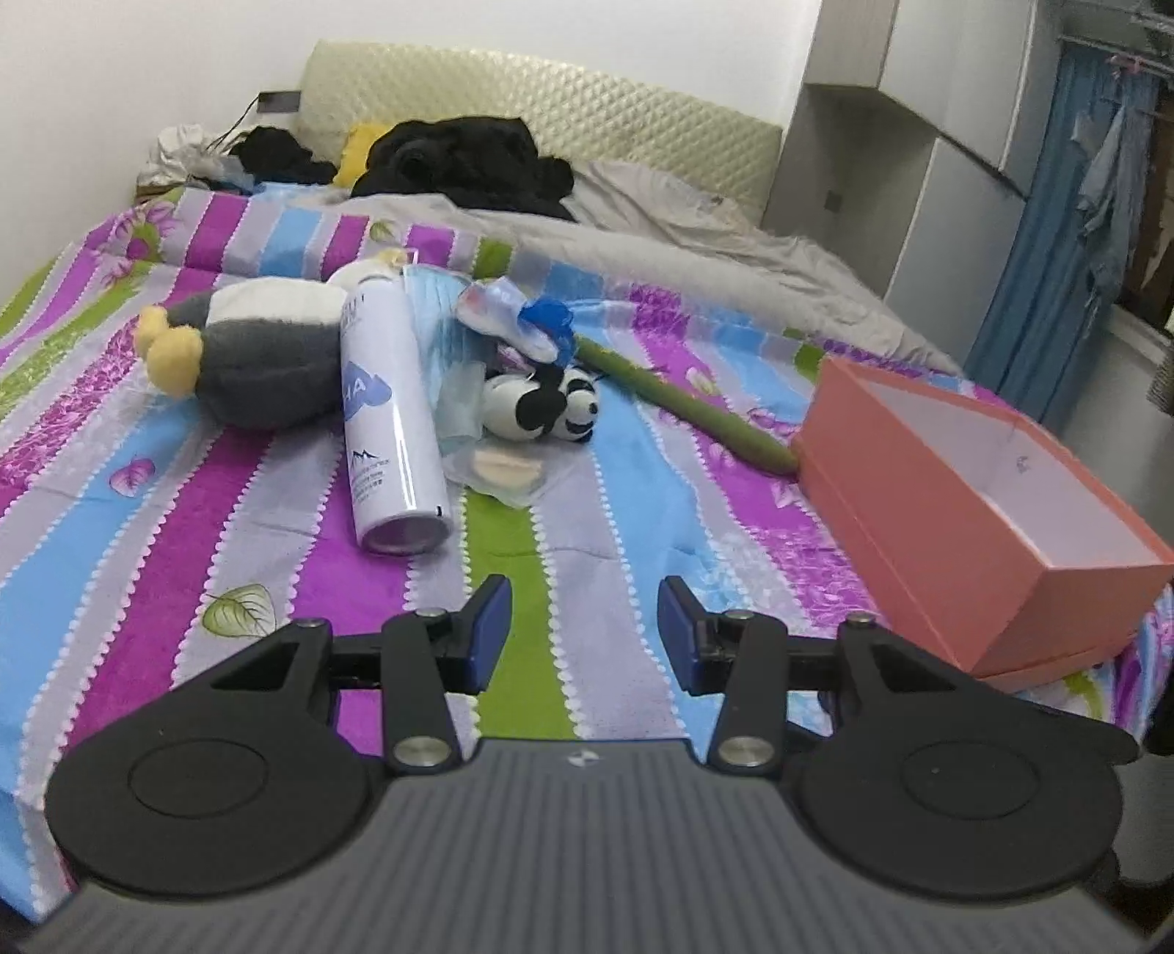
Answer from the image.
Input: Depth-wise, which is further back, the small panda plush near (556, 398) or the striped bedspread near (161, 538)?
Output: It would be the small panda plush.
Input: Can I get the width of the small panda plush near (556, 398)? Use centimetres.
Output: Around 6.1 centimetres, I'd say.
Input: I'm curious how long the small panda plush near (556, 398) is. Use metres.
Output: Around 0.094 metres, longest side.
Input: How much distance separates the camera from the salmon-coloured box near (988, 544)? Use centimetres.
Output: The salmon-coloured box near (988, 544) sits about 27.2 centimetres away.
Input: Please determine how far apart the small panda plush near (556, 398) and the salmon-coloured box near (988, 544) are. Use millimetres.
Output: Looks like 334 millimetres.
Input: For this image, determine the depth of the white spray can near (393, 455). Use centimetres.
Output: About 31.9 centimetres.
